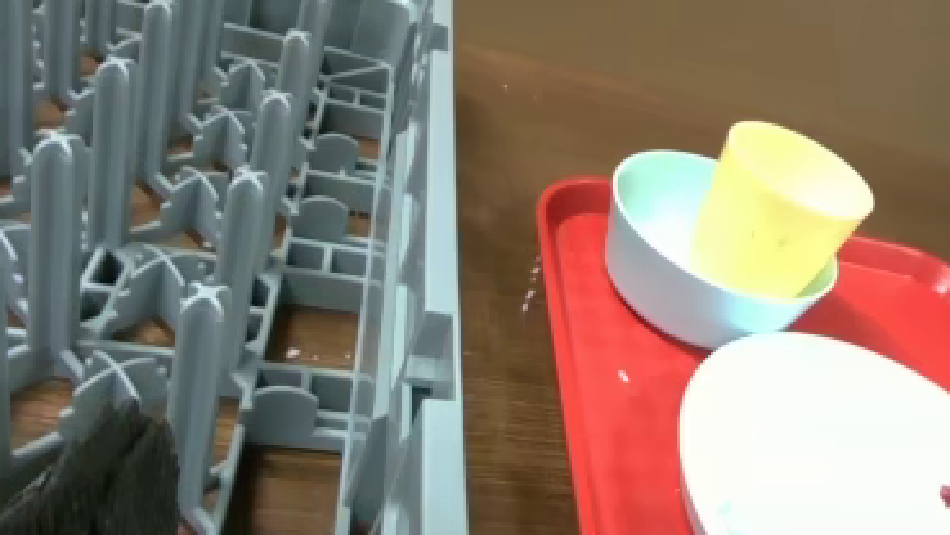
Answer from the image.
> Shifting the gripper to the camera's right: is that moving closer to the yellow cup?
yes
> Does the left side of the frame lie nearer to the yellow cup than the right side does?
no
